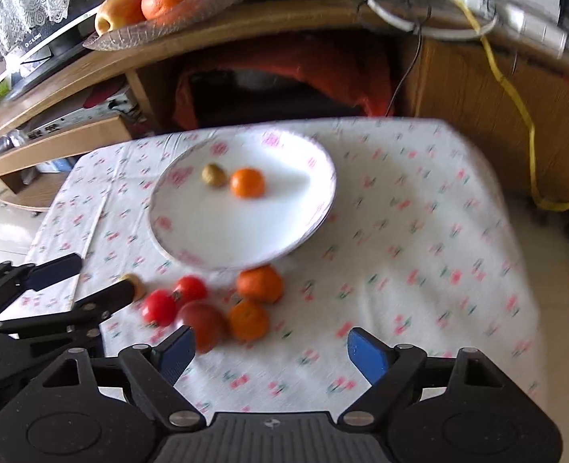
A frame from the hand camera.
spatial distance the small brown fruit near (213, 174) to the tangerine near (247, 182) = 0.042 metres.
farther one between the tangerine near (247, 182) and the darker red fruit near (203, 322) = The tangerine.
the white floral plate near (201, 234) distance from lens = 0.276 metres.
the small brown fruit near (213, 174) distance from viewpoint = 0.294 metres.
